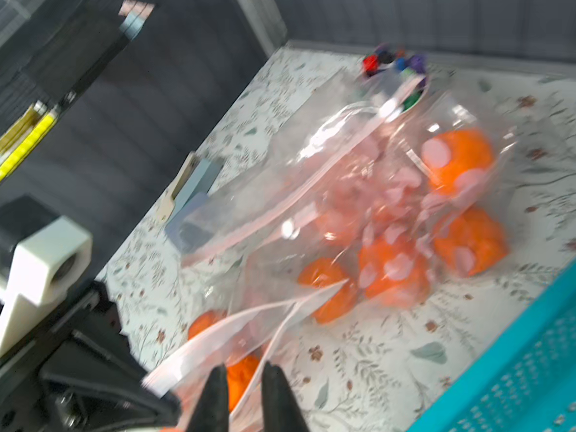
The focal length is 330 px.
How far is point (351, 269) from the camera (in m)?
0.37
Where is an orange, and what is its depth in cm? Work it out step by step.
Position in the image: (324, 273)
Edge pixels: (314, 260), (341, 315)
Apparent span = √((341 - 314)² + (315 - 260)²) = 61 px
True span ≈ 6.8 cm
Depth = focal length · true span / apparent span = 330 · 6.8 / 61 = 36.8 cm
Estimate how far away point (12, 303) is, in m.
0.17
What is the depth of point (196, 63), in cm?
71.5
